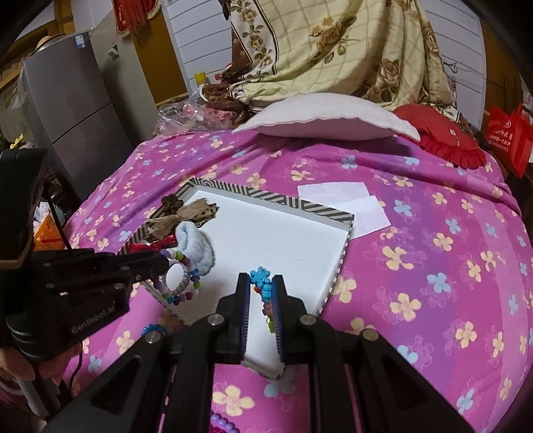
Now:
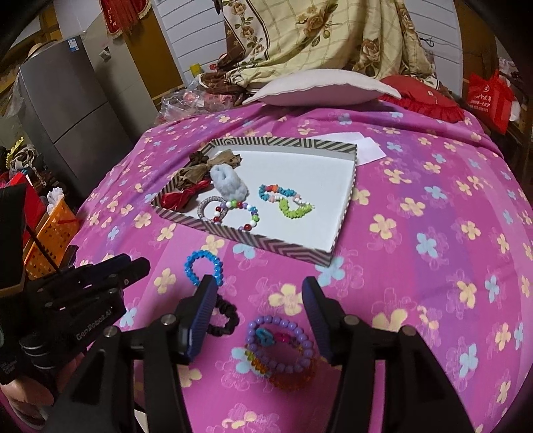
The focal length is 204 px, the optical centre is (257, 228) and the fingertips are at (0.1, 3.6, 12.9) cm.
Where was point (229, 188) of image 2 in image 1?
[188, 260]
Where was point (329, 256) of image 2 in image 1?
[278, 373]
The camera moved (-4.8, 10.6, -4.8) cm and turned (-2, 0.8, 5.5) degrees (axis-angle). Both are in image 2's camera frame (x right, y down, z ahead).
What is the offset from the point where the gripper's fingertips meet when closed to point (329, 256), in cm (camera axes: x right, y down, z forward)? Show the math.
In image 1: (278, 373)
Lens distortion: too large to triangulate
Depth ≈ 20.5 cm
Right of the camera ≈ 7.7 cm
Down from the camera ≈ 3.0 cm
From the fingertips = (right, down, depth) - fingertips = (7.7, 3.0, 20.5) - (0.1, 3.6, 12.9) = (7.6, -0.6, 7.6) cm
Would the fingertips close on that exact spot? no
